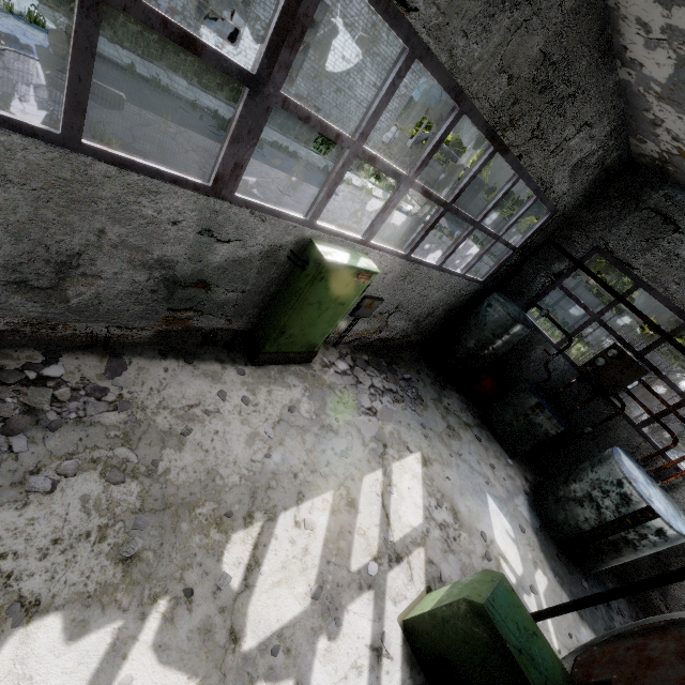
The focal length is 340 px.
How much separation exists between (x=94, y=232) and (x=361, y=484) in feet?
16.7

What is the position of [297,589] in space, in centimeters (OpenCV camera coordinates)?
(-55, 296, 411)

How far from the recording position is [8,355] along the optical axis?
13.3 feet

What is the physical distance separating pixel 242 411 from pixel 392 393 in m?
3.88

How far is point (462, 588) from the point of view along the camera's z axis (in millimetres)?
4332

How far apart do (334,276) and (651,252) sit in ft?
26.3

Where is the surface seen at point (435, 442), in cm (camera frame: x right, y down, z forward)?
(212, 229, 783)

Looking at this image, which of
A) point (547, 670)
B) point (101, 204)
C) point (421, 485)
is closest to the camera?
point (101, 204)

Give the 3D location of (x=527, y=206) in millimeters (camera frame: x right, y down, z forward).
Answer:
(4169, -3082, 7734)

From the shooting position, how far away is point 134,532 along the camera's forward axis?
3.60 m

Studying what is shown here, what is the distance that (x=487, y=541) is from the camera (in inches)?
260

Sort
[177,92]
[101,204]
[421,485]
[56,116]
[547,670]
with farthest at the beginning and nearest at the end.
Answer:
[177,92] > [56,116] > [421,485] > [547,670] > [101,204]

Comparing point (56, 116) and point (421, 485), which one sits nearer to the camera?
point (421, 485)

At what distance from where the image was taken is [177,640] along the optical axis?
127 inches

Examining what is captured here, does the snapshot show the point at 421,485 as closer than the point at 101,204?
No

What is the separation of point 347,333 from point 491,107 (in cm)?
485

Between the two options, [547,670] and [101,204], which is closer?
[101,204]

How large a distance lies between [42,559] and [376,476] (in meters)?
4.48

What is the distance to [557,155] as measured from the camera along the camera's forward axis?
6.68 meters

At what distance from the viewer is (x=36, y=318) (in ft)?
13.2

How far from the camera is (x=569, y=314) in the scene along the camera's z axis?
121 ft

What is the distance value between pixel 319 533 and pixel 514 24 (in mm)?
6930

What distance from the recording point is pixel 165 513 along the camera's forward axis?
387 cm
